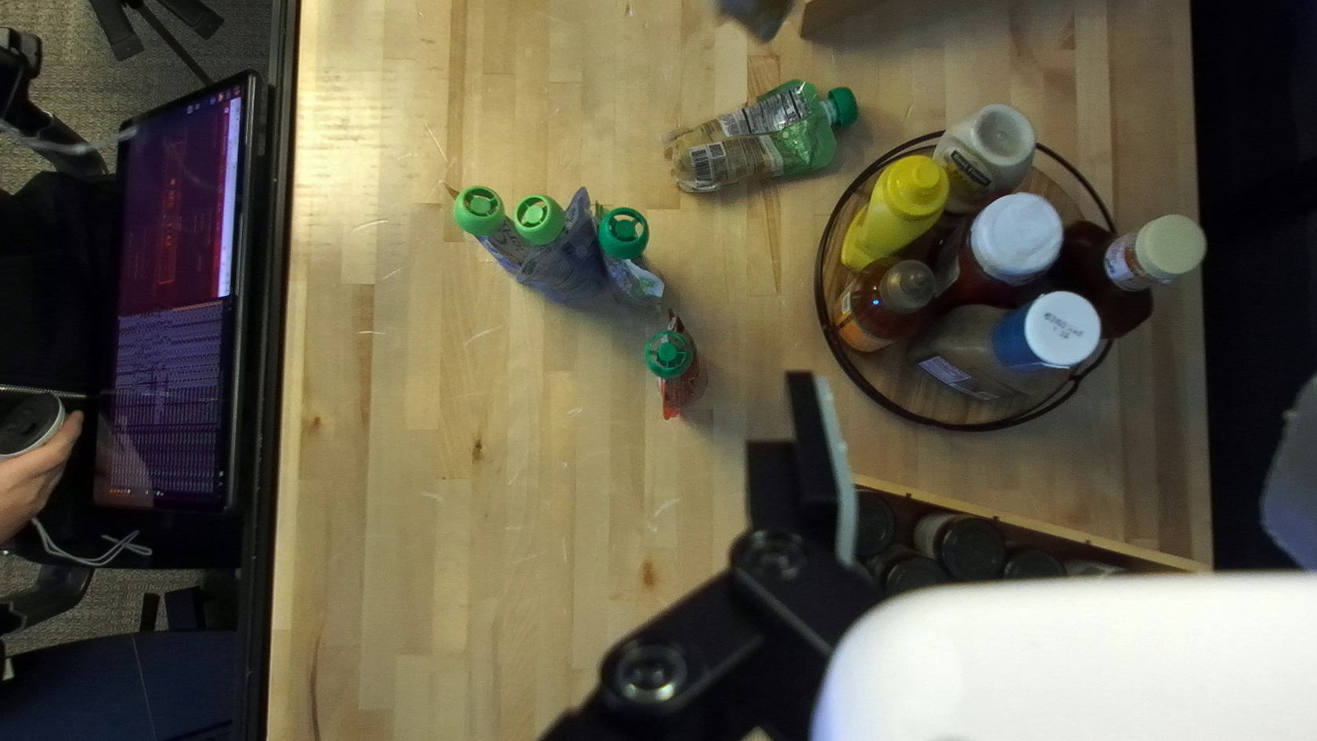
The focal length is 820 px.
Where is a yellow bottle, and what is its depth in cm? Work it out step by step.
Pixel: (909, 192)
Edge pixels: (869, 200), (922, 233)
Apparent size = √((922 − 869)² + (233 − 200)²) = 62 px
Physical size ≈ 4.2 cm
Distance from the camera = focal length × physical size / apparent size = 820 × 4.2 / 62 = 55.5 cm
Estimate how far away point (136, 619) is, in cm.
146.0
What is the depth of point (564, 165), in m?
0.695
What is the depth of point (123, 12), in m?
1.520
